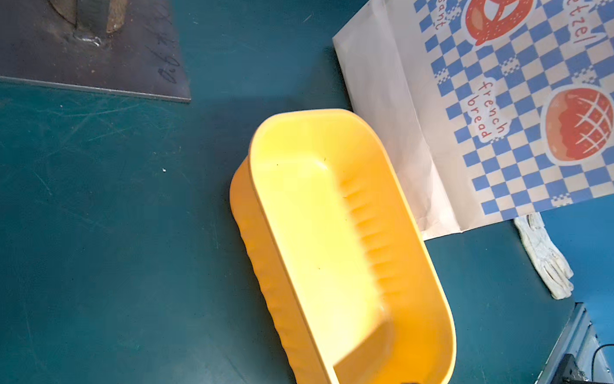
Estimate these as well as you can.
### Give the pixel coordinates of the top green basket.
I can't see the top green basket here.

